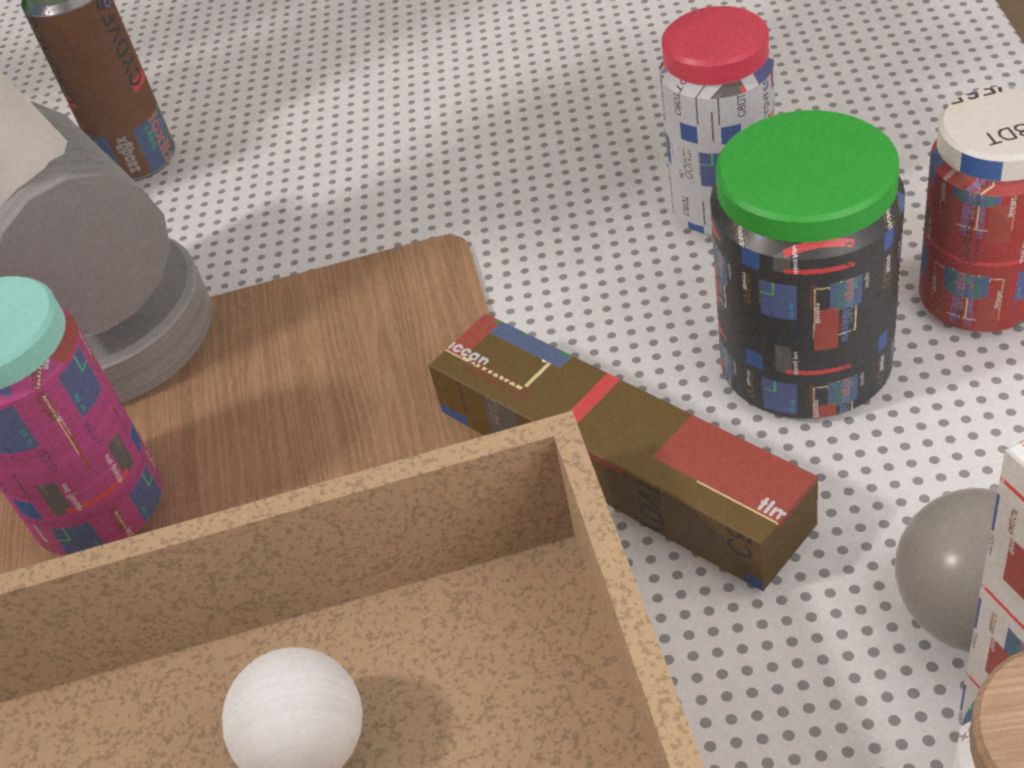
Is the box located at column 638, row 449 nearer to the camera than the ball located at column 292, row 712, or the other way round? The ball.
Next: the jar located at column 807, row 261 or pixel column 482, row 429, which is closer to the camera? The jar located at column 807, row 261.
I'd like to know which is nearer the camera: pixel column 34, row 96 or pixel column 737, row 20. Pixel column 737, row 20.
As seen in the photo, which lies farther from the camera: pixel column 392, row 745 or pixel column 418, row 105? Pixel column 418, row 105.
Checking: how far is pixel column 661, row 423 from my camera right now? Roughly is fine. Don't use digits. Sixty centimetres.
